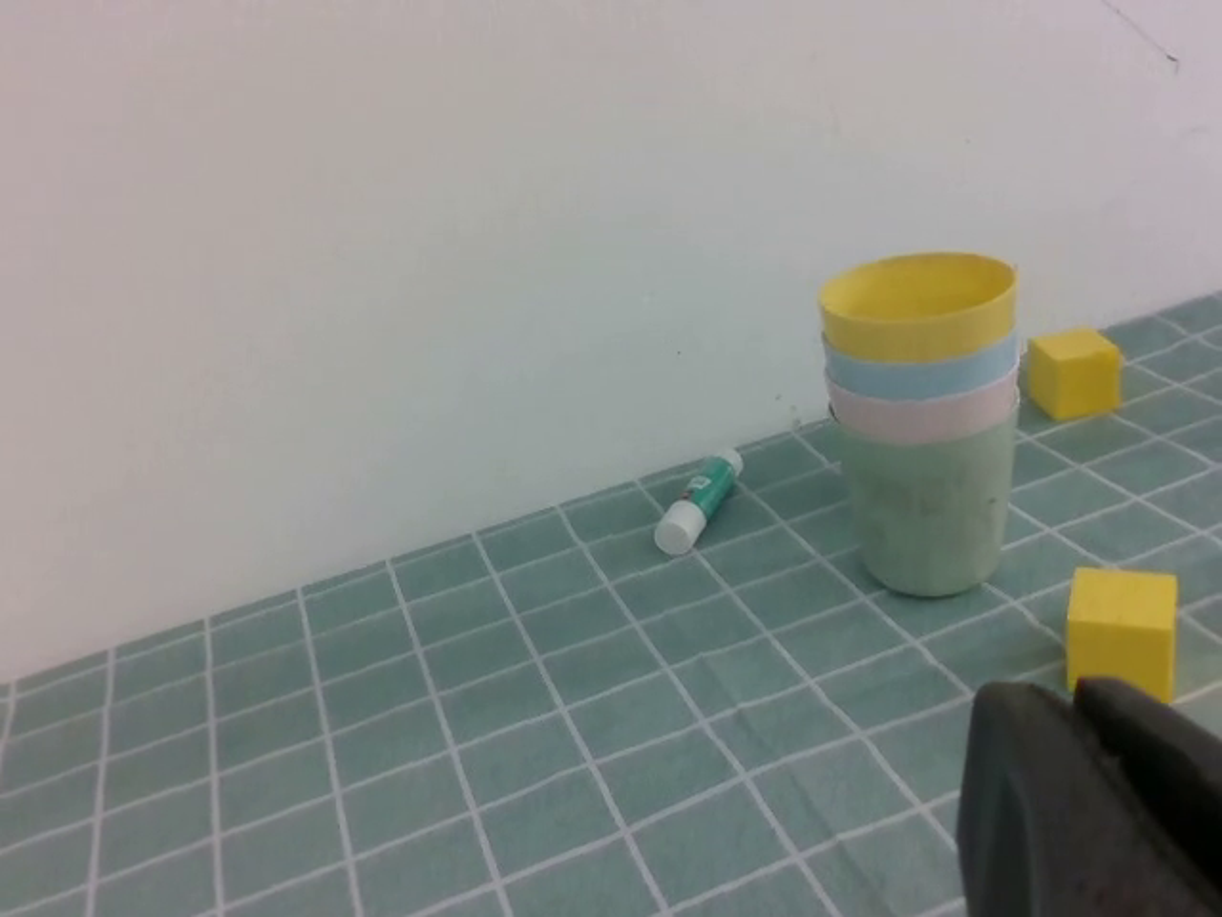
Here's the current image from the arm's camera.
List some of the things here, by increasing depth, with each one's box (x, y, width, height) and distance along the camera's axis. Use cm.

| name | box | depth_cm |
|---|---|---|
| yellow cube | [1065, 567, 113, 134] | 42.1 |
| stacked plastic cups | [819, 254, 201, 342] | 44.8 |
| green and white tube | [655, 449, 88, 107] | 60.3 |
| yellow cube | [1027, 329, 96, 91] | 62.9 |

